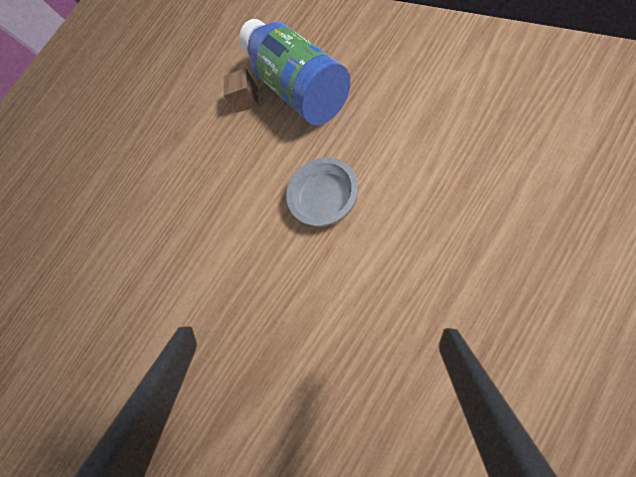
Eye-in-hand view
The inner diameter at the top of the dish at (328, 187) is 0.047 meters.
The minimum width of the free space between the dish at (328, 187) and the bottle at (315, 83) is 0.033 meters.
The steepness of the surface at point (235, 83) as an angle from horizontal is 0 degrees.
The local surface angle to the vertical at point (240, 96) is 0 degrees.
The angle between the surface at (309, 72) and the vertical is 81 degrees.
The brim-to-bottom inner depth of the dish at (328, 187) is 0.011 meters.
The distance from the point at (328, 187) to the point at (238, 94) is 0.126 meters.
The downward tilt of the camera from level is 67 degrees.
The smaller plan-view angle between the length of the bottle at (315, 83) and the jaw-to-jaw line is 50 degrees.
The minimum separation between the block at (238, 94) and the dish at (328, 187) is 0.096 meters.
